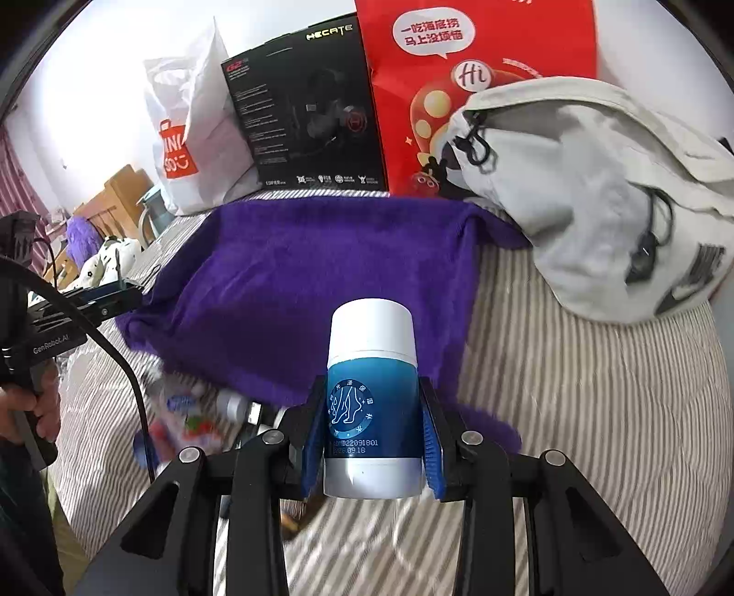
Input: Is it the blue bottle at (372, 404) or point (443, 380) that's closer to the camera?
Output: Going with the blue bottle at (372, 404).
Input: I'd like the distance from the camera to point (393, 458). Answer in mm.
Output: Maybe 78 millimeters.
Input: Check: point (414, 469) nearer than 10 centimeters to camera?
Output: yes
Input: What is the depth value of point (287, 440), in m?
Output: It's 0.072 meters away.
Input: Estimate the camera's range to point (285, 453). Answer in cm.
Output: Estimated at 7.0 centimeters.
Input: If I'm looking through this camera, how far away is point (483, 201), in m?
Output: Around 0.281 meters.
